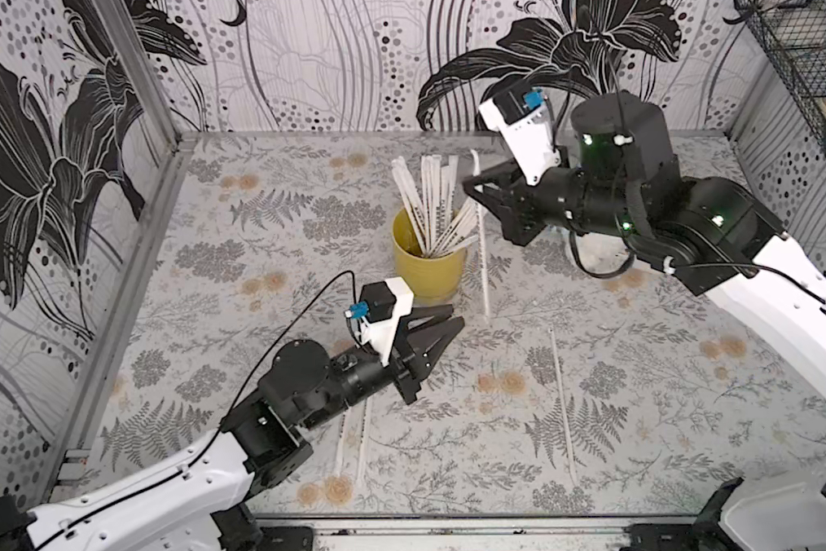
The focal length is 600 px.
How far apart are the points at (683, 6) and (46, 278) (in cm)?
113.2
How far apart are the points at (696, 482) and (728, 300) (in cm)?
49.9
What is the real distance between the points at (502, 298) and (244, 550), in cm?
52.1
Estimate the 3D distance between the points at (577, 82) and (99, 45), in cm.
87.5
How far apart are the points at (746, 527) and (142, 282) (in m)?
0.940
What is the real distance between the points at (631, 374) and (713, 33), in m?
0.644
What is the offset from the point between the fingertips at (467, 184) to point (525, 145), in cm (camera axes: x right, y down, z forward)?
4.6, -3.6, -9.8
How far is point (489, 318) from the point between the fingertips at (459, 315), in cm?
28.6
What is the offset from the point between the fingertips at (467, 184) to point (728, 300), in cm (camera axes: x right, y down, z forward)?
18.2, 8.9, -20.2
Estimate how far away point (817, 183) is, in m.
1.037
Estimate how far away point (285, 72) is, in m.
1.160
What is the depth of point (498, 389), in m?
0.900
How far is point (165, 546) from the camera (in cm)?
58.5
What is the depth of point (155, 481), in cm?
51.6
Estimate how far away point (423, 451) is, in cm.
84.5
